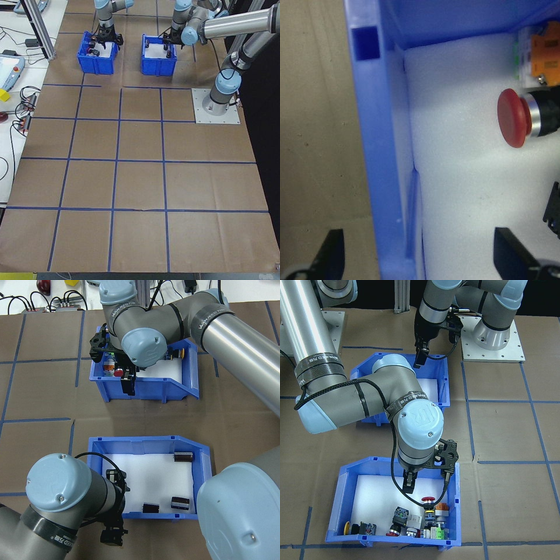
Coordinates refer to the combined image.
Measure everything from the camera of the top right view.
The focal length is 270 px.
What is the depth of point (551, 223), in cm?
19.3
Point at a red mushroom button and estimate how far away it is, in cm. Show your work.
Location: (519, 118)
Edges: (507, 89), (520, 147)
Apparent span = √((520 - 507)² + (147 - 89)²) = 59 px
Physical span ≈ 3.7 cm
Distance from the camera = focal length × physical span / apparent span = 270 × 3.7 / 59 = 16.9 cm
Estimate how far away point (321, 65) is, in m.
0.226
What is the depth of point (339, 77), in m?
0.226
